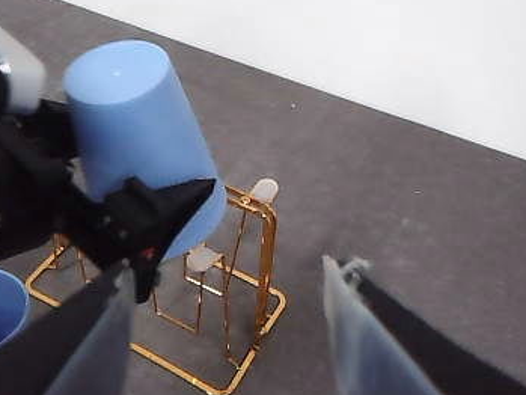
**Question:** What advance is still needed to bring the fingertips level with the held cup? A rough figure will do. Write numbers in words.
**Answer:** one hundred ninety-six millimetres

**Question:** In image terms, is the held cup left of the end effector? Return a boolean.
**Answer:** true

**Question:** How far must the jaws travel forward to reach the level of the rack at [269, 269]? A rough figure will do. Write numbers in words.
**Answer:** three hundred seventy-four millimetres

